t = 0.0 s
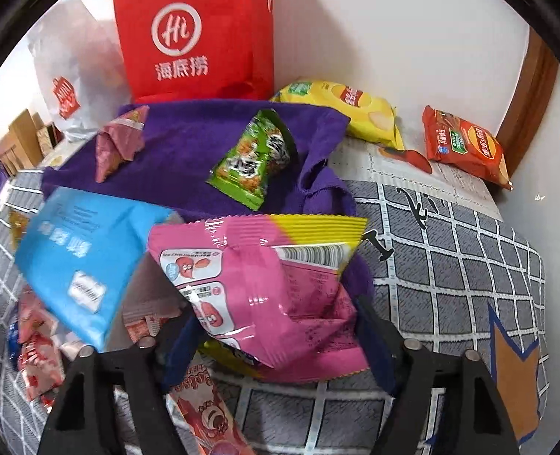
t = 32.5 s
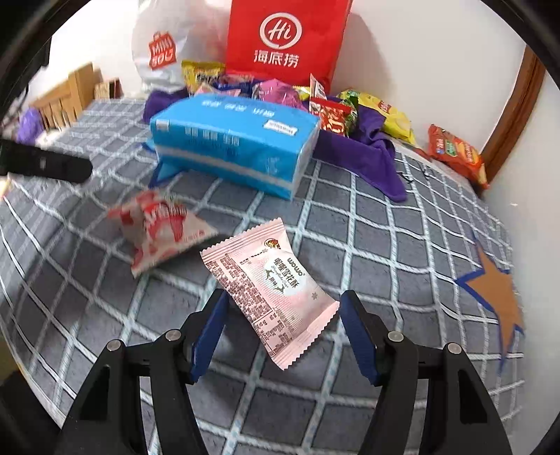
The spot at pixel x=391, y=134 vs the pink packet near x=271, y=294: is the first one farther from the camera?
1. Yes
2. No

1

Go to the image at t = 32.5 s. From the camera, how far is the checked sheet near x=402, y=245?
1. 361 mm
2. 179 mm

2

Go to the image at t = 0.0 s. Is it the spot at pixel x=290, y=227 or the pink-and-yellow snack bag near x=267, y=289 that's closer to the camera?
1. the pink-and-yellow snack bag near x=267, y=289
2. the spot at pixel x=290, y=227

1

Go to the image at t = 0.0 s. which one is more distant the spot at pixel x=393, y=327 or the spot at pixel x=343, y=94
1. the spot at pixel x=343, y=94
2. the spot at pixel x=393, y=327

1

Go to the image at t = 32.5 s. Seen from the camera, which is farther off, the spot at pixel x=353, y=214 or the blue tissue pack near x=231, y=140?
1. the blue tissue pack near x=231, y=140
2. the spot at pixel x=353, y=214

2

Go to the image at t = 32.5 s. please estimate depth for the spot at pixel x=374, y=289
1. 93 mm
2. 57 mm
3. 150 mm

3

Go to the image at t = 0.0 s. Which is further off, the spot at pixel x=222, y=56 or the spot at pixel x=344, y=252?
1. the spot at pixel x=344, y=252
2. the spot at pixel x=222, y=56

2

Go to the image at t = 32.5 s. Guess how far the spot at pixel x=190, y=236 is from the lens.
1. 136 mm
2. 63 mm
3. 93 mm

1

